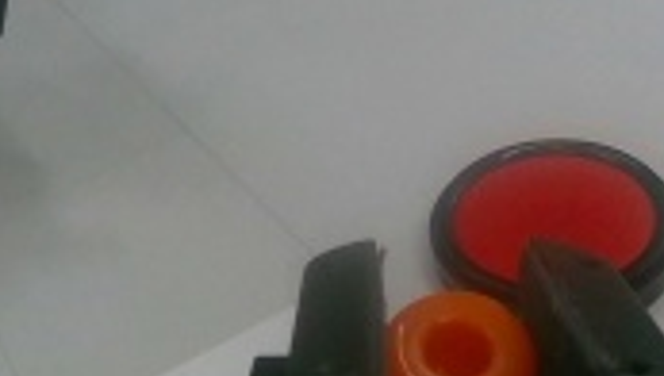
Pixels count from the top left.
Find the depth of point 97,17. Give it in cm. Approximately 41.6 cm.
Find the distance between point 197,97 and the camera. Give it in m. Estimated at 0.341 m.
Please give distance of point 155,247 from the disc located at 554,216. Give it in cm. It's about 12.8 cm.
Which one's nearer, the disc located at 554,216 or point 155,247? Looks like the disc located at 554,216.
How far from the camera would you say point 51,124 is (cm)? 34.8 cm.
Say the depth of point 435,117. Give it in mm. Roughly 300 mm from the viewpoint.
